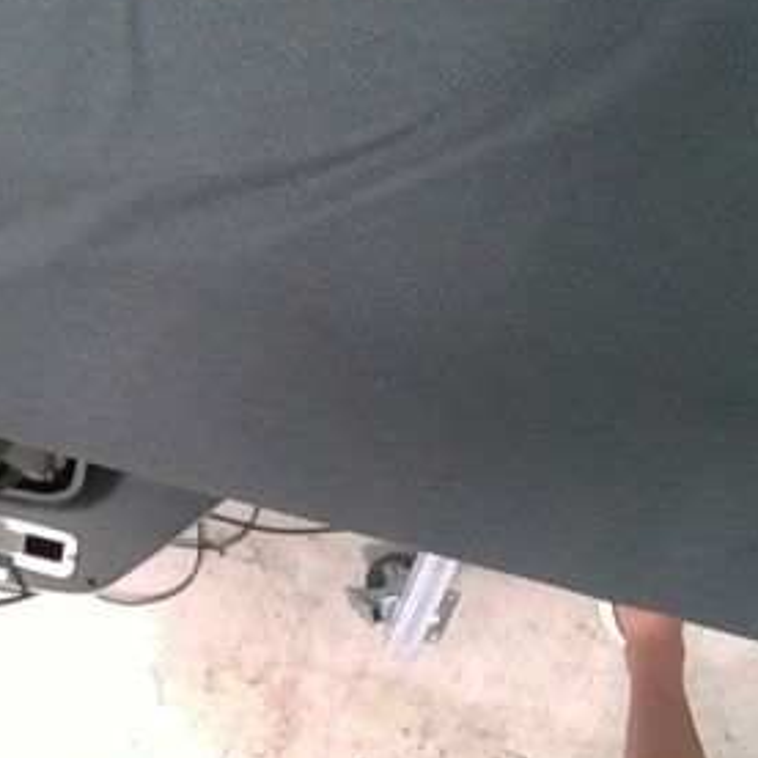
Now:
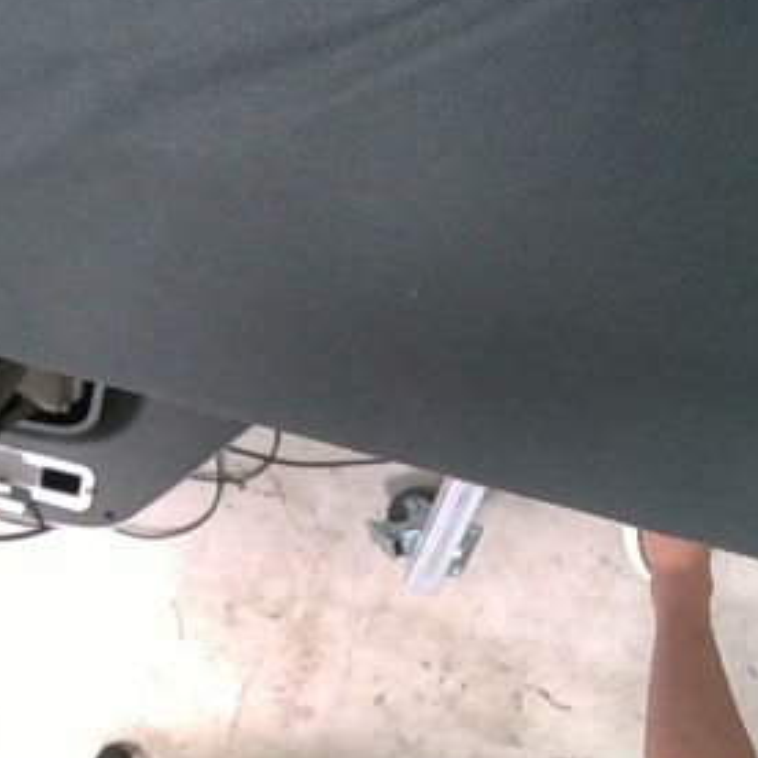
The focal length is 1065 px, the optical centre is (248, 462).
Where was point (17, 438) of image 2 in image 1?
[2, 505]
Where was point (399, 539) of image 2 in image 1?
[378, 605]
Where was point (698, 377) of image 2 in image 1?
[635, 461]
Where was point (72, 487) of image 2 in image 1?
[55, 553]
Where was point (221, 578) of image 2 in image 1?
[200, 643]
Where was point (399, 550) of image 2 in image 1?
[378, 616]
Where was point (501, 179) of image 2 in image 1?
[455, 288]
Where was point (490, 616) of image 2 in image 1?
[468, 682]
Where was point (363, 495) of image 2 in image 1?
[342, 562]
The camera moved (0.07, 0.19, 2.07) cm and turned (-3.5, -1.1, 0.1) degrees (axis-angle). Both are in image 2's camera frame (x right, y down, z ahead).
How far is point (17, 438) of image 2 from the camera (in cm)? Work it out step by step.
In image 1: (2, 505)
Lens distortion: small
Corrected for the turn = (2, 505) rotated by (3.5, 1.1, -0.1) degrees = (24, 440)
Disparity in x = 24 - 17 = 7 px, too small to triangulate
Depth ~ 98.4 cm
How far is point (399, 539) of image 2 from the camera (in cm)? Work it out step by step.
In image 1: (378, 605)
Lens distortion: small
Corrected for the turn = (378, 605) rotated by (3.5, 1.1, -0.1) degrees = (398, 539)
Disparity in x = 398 - 399 = -1 px, too small to triangulate
Depth ~ 141.1 cm
